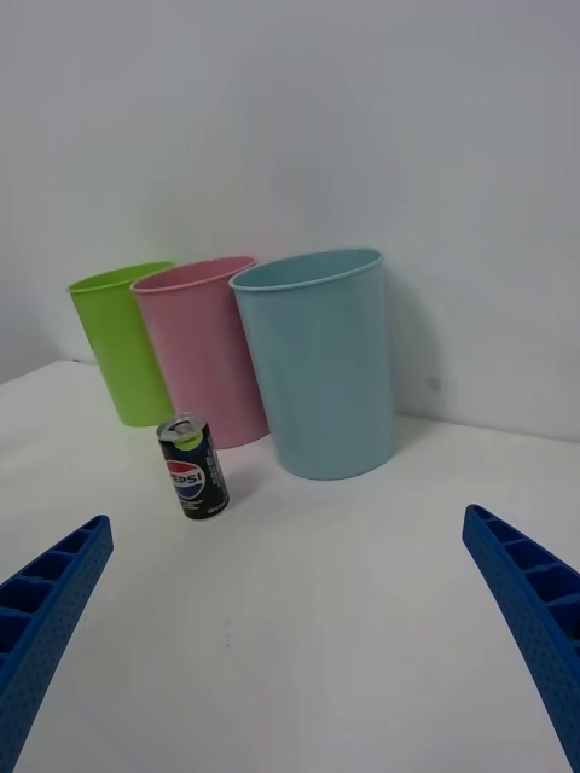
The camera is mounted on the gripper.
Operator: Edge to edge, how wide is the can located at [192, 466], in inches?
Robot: ~2.0 inches
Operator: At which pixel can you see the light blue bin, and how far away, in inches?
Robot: [319, 361], 18.3 inches
